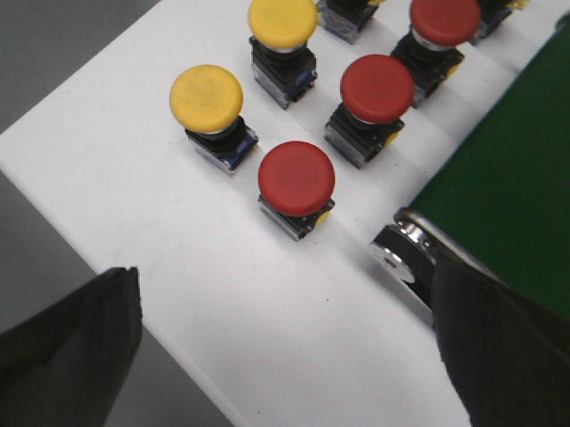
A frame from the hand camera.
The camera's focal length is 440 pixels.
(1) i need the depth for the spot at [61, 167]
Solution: Approx. 29.4 cm.
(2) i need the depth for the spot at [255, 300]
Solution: Approx. 27.0 cm.
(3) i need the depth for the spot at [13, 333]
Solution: Approx. 7.4 cm.
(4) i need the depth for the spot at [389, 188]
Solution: Approx. 28.9 cm.
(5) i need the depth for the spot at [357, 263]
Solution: Approx. 27.6 cm.
